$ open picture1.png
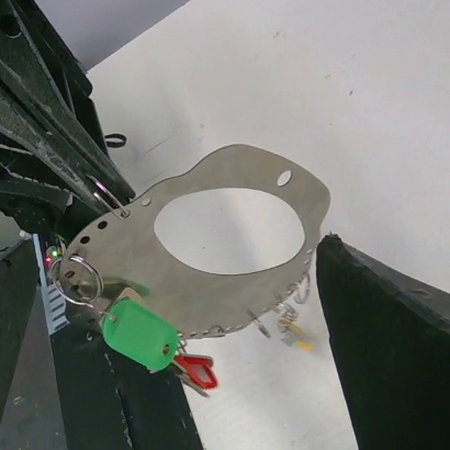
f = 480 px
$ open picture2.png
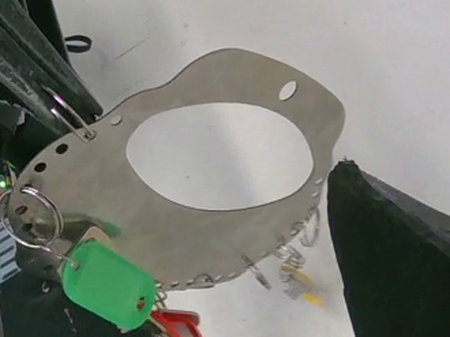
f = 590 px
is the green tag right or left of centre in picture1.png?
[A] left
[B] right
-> [A] left
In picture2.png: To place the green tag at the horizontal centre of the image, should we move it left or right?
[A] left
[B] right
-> [B] right
